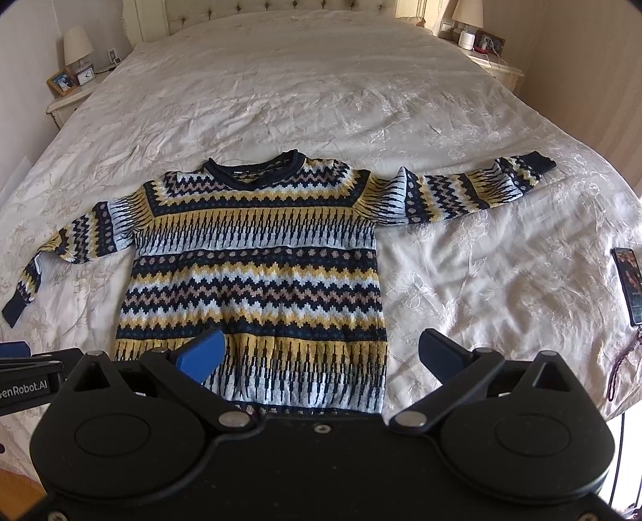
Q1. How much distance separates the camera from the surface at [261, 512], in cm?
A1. Close to 3.4 cm.

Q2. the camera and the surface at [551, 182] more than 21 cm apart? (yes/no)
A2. yes

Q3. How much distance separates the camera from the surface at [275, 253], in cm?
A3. Its depth is about 43.3 cm.

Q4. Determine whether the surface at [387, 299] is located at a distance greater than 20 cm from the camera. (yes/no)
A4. yes

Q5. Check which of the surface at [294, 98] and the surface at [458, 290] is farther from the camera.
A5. Farther: the surface at [294, 98]

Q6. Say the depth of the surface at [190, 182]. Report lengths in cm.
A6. The depth is 51.0 cm.

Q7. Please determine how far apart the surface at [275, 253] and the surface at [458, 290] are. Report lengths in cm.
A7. Roughly 28.0 cm.

